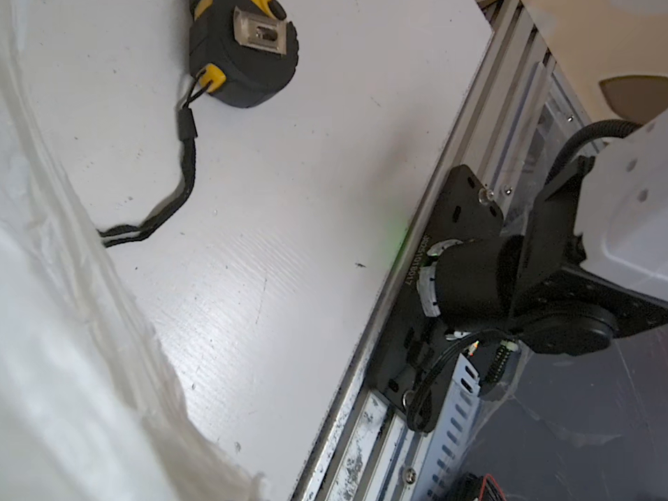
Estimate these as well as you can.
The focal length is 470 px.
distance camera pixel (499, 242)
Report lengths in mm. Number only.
327
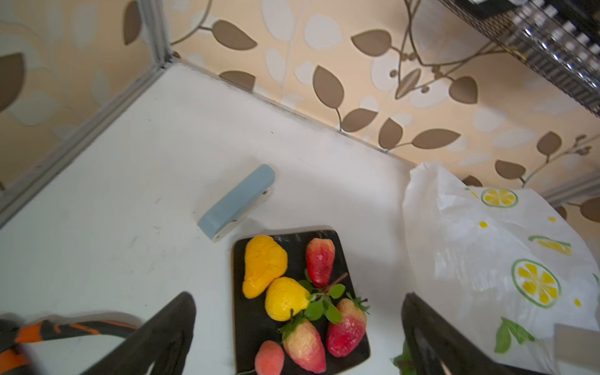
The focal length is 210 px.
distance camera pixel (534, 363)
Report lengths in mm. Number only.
270
